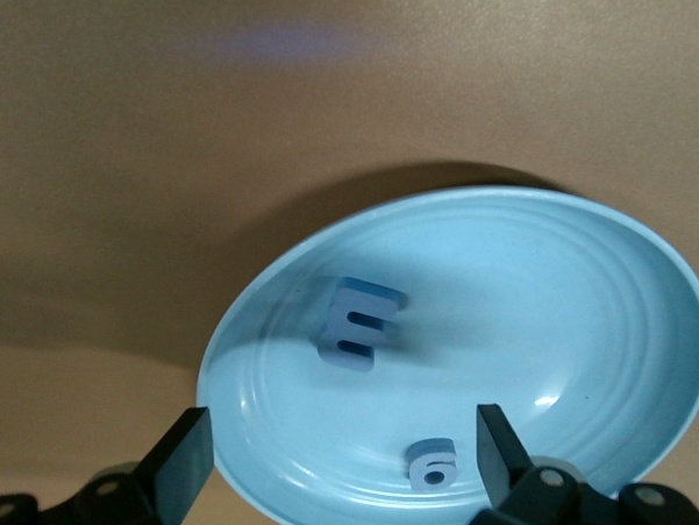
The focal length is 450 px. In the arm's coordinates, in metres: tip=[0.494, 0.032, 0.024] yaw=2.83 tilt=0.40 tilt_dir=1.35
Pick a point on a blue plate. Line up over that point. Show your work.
Blue plate: at (606, 316)
Going straight down, the gripper lands at: (345, 375)
Offset right in the picture ≈ 0.106 m
Offset up in the picture ≈ 0.019 m
Picture right, in the arm's axes = (cos(yaw), sin(yaw)) = (cos(2.83), sin(2.83)) = (-0.952, 0.307)
Picture up, in the arm's axes = (-sin(yaw), cos(yaw)) = (-0.307, -0.952)
Move = offset right · picture right + offset up · picture up = 0.106 · (-0.952, 0.307) + 0.019 · (-0.307, -0.952) = (-0.107, 0.014) m
Goal = tip + move = (0.494, 0.032) + (-0.107, 0.014) = (0.387, 0.046) m
Length of the move = √((-0.107)² + 0.014²) = 0.108 m
Lined up to begin with (within 0.02 m)? 0.108 ≥ 0.02, so no
